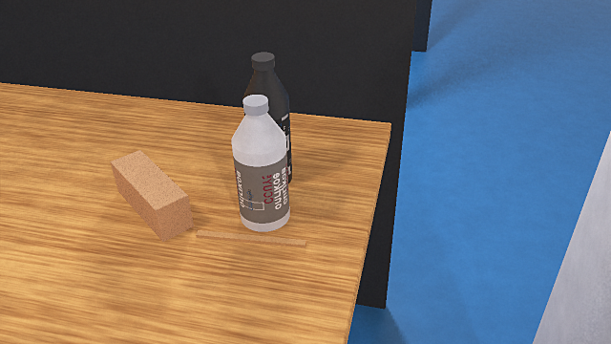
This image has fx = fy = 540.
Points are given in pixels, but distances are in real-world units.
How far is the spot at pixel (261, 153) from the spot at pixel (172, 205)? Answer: Around 14.2 cm.
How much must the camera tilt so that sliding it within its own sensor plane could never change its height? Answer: Around 54°.
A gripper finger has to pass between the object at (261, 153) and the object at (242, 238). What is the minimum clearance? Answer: Around 1.3 cm.
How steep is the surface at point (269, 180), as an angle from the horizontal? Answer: Around 90°.
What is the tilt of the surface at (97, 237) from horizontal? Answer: Around 0°.
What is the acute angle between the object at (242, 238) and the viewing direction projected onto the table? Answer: Around 80°.
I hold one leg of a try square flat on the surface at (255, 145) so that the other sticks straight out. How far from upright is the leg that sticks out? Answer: Around 59°.
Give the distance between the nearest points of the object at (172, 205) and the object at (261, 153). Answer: Around 6.4 cm.
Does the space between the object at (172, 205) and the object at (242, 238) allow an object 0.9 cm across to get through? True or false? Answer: True.
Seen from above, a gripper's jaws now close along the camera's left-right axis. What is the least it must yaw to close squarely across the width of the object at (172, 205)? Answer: Around 38°.
